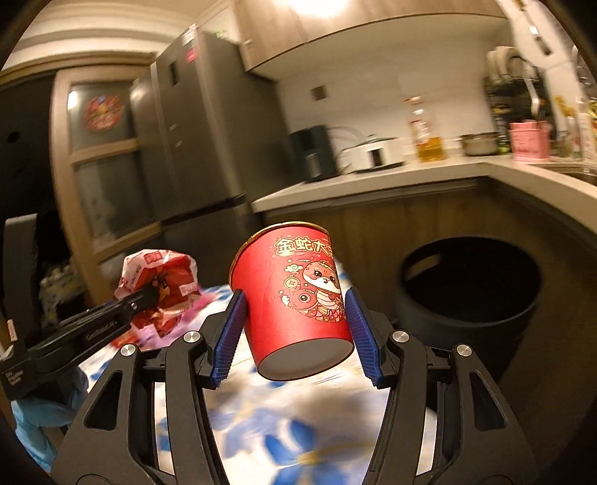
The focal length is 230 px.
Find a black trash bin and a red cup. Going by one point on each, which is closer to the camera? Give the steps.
Black trash bin: at (471, 290), depth ≈ 31.7 cm
Red cup: at (297, 330), depth ≈ 9.6 cm
Depths: 9.6 < 31.7
Answer: red cup
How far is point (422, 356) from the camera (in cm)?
6.0
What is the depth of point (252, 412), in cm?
20.1
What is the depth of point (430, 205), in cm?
70.9
